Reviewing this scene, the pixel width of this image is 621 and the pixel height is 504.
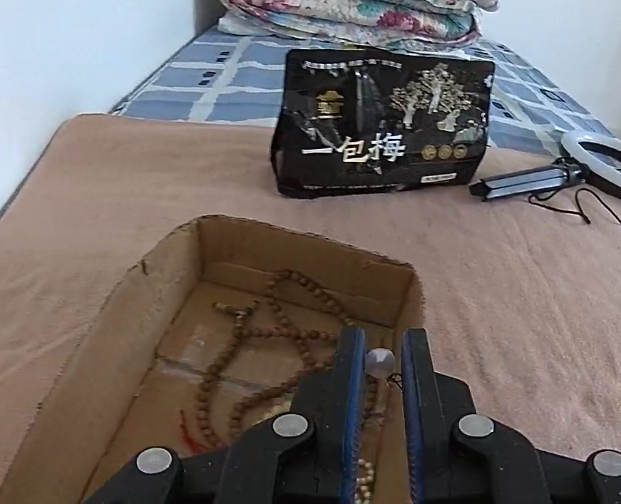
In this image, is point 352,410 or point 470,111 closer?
point 352,410

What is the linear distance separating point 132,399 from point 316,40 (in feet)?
3.253

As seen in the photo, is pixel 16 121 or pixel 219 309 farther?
pixel 16 121

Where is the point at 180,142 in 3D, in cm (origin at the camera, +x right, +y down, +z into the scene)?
(-15.9, -12.8, 50.5)

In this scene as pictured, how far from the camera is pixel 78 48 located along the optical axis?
0.494 meters

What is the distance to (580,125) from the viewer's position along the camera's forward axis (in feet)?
2.632

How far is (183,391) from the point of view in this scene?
0.261 m

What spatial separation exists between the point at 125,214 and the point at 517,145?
586mm

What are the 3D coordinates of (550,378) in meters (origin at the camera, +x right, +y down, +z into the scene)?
(0.176, 0.099, 0.285)

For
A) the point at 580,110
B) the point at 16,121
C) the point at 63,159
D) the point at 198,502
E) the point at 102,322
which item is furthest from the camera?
the point at 580,110

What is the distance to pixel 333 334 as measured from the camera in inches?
11.93

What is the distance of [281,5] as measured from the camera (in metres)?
0.962

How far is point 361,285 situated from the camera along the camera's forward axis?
0.301 m

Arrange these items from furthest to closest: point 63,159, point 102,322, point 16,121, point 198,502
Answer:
point 63,159 → point 16,121 → point 102,322 → point 198,502

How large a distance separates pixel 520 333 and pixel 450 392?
27.2cm

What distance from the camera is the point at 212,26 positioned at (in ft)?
3.822

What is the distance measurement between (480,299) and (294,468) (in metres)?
0.312

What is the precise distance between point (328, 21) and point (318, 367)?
978 mm

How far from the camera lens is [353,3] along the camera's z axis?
983mm

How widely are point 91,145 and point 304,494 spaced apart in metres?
0.514

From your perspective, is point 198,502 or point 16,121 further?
point 16,121

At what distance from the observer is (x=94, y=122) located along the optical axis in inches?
19.79

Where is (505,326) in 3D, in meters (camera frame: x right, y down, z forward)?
(0.155, 0.062, 0.326)
